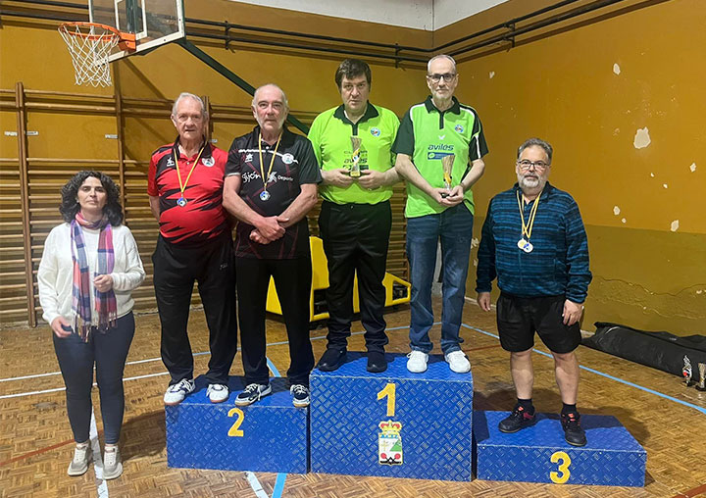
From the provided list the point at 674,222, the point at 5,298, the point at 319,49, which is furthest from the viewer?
the point at 319,49

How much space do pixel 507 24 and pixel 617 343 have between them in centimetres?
373

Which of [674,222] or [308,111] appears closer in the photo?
[674,222]

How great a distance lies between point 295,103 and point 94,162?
8.21 ft

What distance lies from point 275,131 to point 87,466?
200 cm

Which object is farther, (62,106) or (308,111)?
(308,111)

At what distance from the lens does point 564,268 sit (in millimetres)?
2506

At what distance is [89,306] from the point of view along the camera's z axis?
241 cm

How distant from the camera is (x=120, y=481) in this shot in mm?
2533

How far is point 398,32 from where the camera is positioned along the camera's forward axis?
711 centimetres

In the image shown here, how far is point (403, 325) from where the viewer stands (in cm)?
557

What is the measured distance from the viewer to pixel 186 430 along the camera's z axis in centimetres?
265

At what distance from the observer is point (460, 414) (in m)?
2.54

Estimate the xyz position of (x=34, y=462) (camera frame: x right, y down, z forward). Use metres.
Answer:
(-1.70, 1.14, 2.71)

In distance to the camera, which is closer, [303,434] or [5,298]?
[303,434]

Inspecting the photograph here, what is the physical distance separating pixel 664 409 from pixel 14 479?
3.88 meters

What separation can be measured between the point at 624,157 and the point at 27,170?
615 cm

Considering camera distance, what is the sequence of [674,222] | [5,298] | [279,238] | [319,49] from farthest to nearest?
[319,49] > [5,298] > [674,222] > [279,238]

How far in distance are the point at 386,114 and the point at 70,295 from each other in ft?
5.95

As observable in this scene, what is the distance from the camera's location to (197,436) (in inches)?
104

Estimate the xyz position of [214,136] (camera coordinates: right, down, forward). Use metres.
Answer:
(-1.72, -1.39, 6.29)

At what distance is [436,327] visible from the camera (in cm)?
549

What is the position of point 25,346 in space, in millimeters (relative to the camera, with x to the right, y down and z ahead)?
(-3132, 932, 4840)
